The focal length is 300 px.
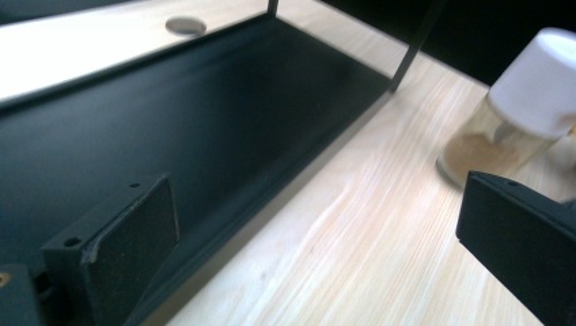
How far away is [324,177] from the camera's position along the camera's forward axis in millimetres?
255

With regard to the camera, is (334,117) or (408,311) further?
(334,117)

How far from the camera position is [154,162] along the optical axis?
0.217 metres

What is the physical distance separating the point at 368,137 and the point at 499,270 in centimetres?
22.8

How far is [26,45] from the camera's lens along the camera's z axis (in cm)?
26.7

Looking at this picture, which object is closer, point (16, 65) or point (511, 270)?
point (511, 270)

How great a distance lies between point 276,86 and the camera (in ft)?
1.019

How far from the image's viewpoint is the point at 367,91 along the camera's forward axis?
344mm

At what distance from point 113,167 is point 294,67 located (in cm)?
22.1

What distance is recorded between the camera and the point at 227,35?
356 mm

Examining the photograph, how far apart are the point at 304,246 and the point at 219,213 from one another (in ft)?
0.216

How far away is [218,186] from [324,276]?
99mm

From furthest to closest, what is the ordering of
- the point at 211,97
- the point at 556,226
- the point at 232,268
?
the point at 211,97 > the point at 232,268 > the point at 556,226

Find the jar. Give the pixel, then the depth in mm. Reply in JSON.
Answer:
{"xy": [516, 114], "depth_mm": 223}

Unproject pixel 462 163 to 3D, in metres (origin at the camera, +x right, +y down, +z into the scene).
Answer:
(0.159, 0.000, 0.268)

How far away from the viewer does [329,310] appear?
19.0 cm

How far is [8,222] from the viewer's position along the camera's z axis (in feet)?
0.546

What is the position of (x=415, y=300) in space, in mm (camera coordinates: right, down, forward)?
(87, 95, 202)
